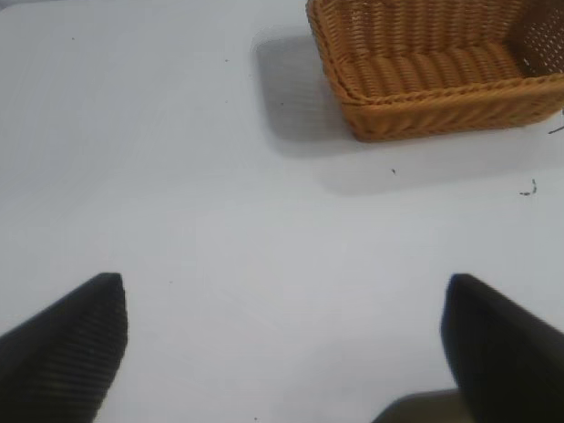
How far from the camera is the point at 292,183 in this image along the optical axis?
42.0cm

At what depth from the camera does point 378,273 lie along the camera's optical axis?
0.367 metres

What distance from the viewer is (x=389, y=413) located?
1.012 feet

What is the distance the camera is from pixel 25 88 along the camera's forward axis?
50.1 cm

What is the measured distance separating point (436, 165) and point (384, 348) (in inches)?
7.15

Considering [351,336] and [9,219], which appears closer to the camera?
[351,336]

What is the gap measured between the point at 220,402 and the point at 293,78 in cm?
33.0

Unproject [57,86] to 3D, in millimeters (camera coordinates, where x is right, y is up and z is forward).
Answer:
(-237, 133, 501)

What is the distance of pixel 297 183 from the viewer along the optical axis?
42.0 centimetres

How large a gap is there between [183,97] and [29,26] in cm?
23.4

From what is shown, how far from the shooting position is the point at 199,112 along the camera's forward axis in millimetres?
475

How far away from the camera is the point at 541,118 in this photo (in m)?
0.443

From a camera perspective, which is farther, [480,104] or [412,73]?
[412,73]

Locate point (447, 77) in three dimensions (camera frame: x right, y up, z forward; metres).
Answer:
(0.172, 0.139, 0.485)

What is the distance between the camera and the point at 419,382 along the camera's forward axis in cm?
32.0

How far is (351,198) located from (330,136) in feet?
0.246

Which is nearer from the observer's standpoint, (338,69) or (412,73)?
(338,69)

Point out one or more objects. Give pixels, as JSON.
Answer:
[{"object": "basket", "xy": [420, 85]}]
